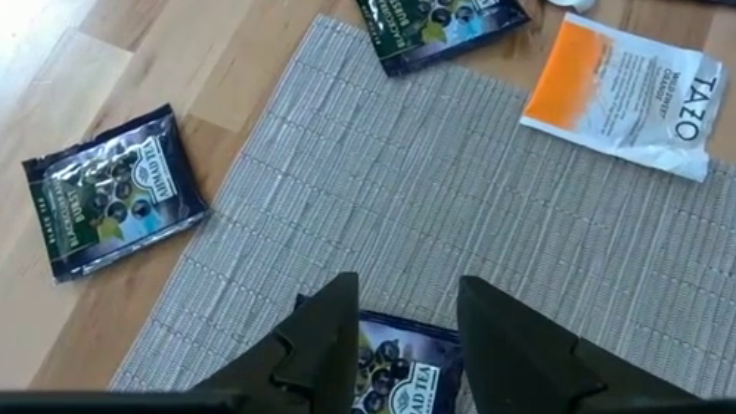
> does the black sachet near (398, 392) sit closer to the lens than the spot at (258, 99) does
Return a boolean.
True
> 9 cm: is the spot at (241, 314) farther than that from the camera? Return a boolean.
True
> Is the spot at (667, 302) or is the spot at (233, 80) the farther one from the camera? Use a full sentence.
Seen from the camera, of the spot at (667, 302) and the spot at (233, 80) the further one is the spot at (233, 80).
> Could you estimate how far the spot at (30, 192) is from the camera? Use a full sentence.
Seen from the camera, the spot at (30, 192) lies at a depth of 23.4 cm.
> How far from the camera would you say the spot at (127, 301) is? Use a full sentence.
Along the camera's viewing axis, the spot at (127, 301) is 21.5 cm out.
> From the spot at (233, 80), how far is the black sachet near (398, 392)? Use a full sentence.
The distance from the spot at (233, 80) to the black sachet near (398, 392) is 16.9 cm.
